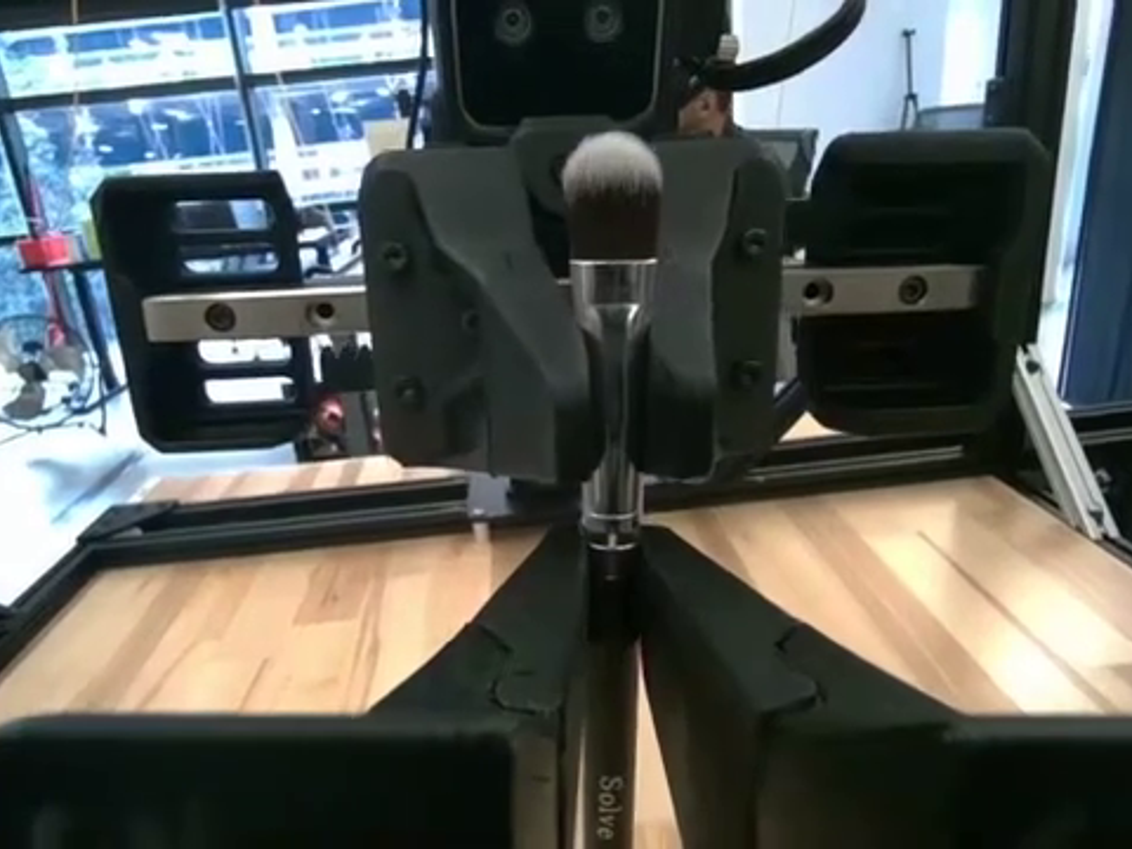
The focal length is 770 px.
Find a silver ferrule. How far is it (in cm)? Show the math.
Pixel: (611, 286)
Opposite edges: (614, 262), (614, 548)
Span in pixels = 548 - 262 = 286 px
Real span ≈ 3.7 cm
Distance from the camera = focal length × real span / span in pixels = 770 × 3.7 / 286 = 10.0 cm
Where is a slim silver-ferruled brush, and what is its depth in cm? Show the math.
Pixel: (611, 175)
Opposite edges: (611, 133), (611, 548)
Span in pixels = 548 - 133 = 415 px
Real span ≈ 5.2 cm
Distance from the camera = focal length × real span / span in pixels = 770 × 5.2 / 415 = 9.6 cm
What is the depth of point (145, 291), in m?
0.156
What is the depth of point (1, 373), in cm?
365.5
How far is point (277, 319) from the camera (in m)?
0.149
